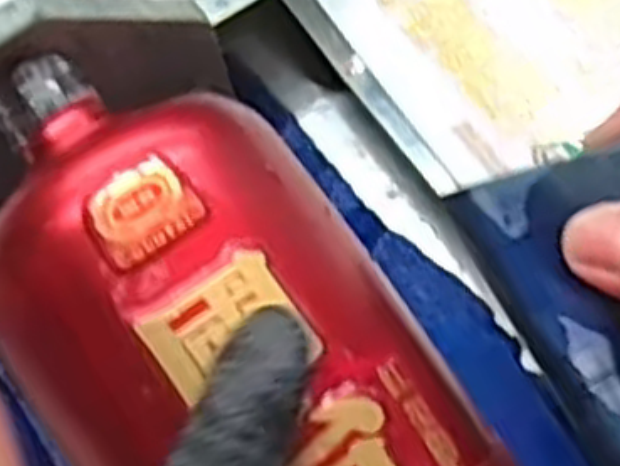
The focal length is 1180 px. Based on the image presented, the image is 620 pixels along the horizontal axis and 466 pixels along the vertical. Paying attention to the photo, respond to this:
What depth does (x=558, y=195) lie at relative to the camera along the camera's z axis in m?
0.284

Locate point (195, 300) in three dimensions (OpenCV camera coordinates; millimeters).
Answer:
(-23, 14, 241)

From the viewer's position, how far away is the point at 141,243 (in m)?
0.241

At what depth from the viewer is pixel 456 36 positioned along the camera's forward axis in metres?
0.400

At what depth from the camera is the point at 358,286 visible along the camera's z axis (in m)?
0.266

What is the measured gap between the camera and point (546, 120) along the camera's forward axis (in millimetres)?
386

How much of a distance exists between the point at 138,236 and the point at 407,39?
182mm

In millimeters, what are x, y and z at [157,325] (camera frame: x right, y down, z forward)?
(-31, 19, 239)

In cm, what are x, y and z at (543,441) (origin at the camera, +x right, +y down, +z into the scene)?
(6.0, 5.4, 30.8)

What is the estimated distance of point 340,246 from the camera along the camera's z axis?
0.887ft

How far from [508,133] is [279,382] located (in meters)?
0.181

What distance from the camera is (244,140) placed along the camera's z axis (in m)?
0.273

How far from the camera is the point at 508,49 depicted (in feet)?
1.312

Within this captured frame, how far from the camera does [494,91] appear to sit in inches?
15.36
